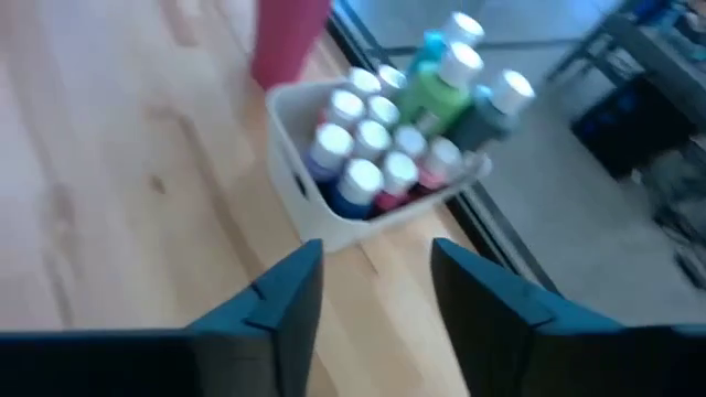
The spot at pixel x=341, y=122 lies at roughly 11.6 in from the camera.
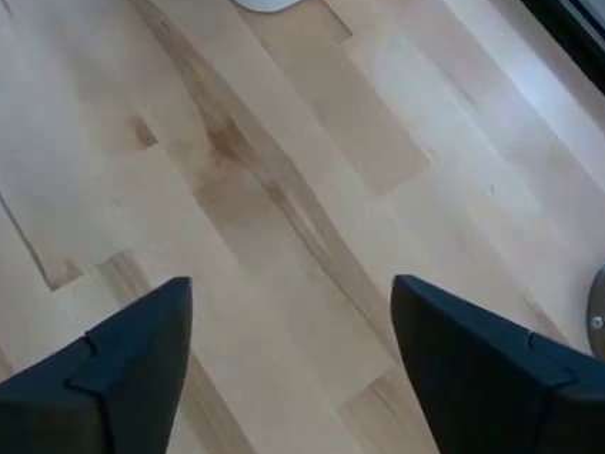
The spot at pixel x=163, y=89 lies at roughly 10.4 in from the camera.
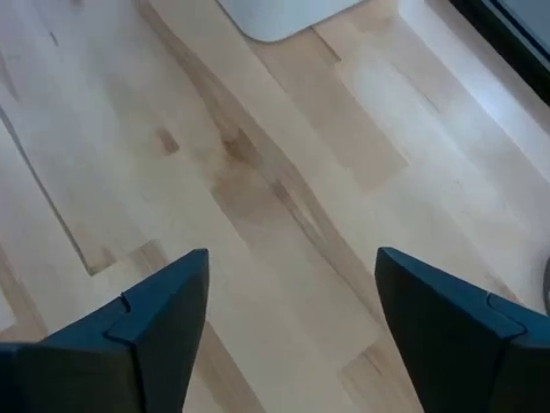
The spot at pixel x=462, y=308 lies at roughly 2.8 in from the camera.
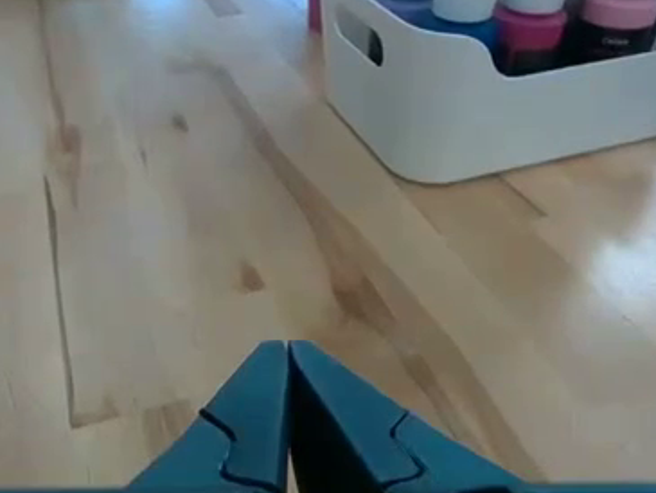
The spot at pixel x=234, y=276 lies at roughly 10.1 in from the camera.
